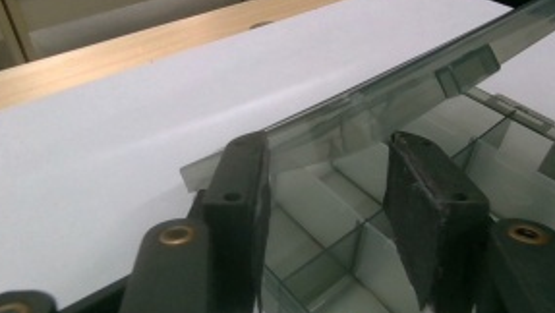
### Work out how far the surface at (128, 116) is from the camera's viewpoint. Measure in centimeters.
30.5 centimeters

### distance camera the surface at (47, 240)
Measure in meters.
0.224 meters

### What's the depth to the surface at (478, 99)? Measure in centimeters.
27.1 centimeters

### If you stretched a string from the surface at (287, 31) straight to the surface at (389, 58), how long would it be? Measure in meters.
0.105 meters

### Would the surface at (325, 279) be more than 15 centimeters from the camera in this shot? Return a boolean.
true

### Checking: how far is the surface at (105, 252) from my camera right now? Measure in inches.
8.6 inches

